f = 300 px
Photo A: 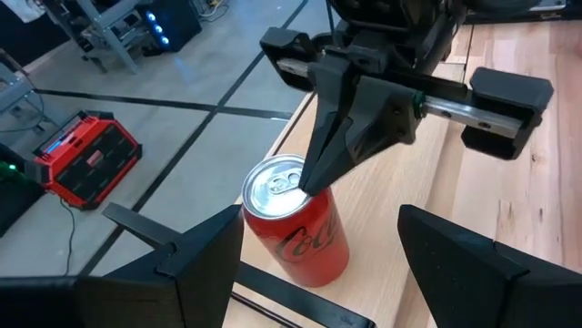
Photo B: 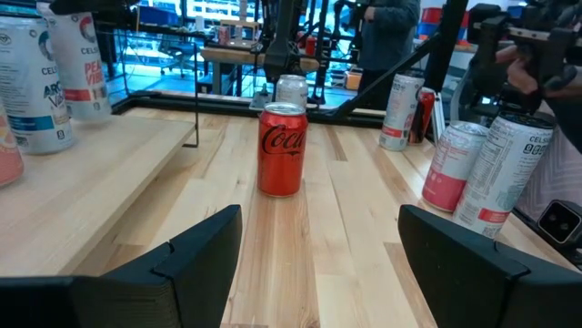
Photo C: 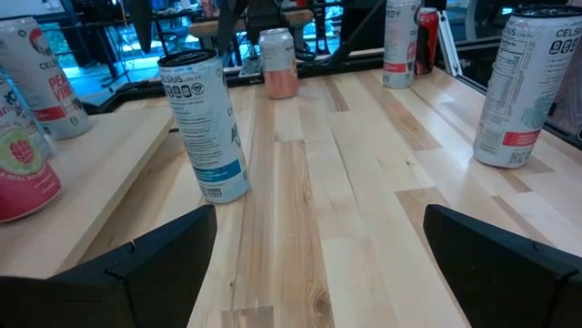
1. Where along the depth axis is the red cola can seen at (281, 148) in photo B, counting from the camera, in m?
Approx. 0.375 m.
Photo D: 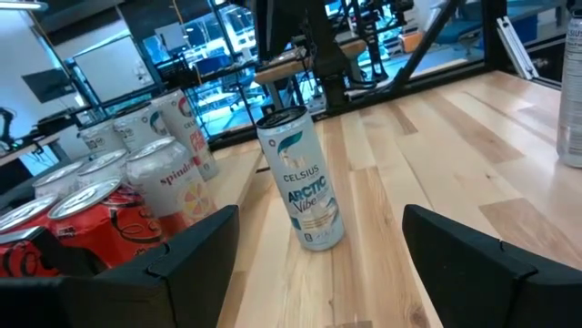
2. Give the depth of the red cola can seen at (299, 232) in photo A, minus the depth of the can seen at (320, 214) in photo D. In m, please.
-0.111 m.
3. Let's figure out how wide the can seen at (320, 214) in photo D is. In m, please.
Approx. 0.053 m.
